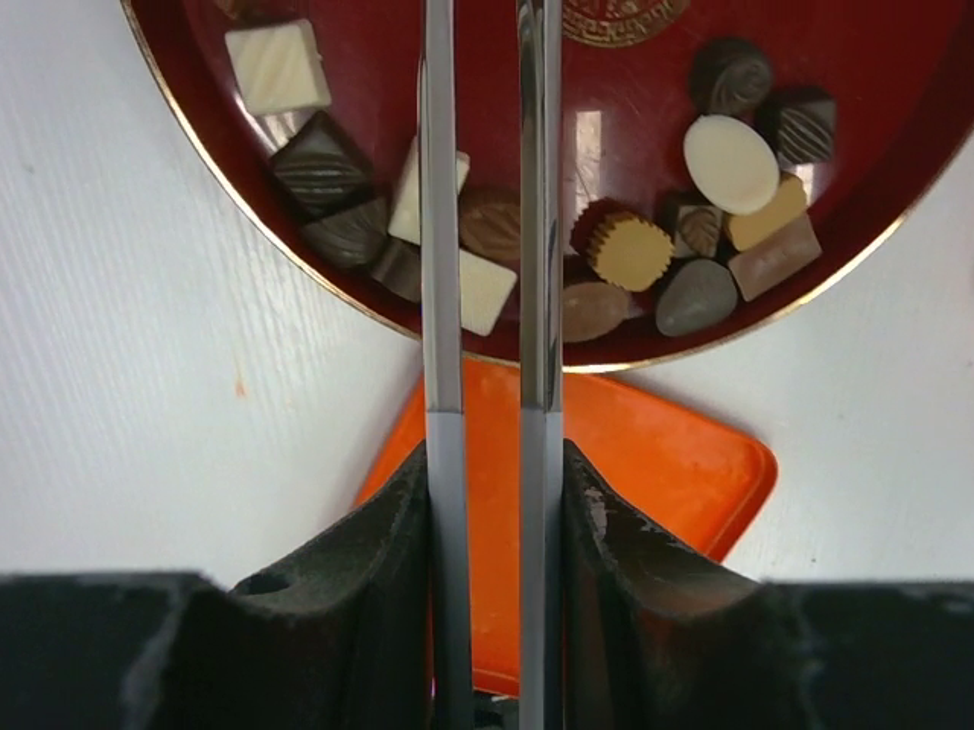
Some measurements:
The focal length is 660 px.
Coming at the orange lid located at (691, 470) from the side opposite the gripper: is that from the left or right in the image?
right
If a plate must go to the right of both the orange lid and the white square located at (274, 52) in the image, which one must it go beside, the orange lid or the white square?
the orange lid
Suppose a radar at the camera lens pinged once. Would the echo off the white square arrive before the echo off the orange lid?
yes
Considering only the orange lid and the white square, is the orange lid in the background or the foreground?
the background
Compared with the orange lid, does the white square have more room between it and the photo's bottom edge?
yes
